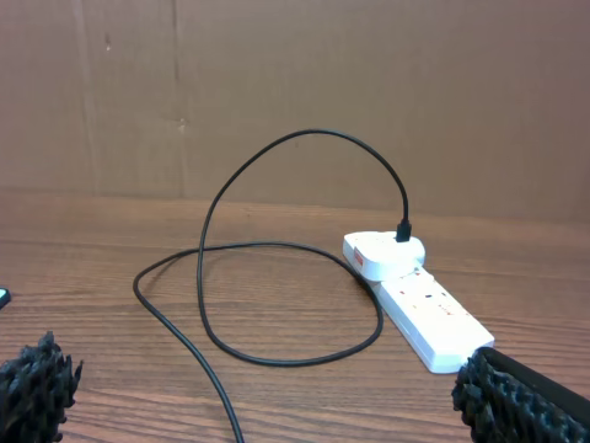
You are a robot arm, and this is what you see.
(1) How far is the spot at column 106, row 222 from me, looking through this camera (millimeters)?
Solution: Approx. 547 millimeters
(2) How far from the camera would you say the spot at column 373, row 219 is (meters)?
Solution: Approx. 0.606 meters
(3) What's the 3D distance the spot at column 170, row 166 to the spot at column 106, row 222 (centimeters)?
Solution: Approx. 13.1 centimeters
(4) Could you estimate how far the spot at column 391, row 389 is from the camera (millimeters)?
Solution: Approx. 320 millimeters
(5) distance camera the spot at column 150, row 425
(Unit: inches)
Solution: Approx. 10.9 inches
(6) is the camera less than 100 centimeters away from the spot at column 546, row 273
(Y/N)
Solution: Y
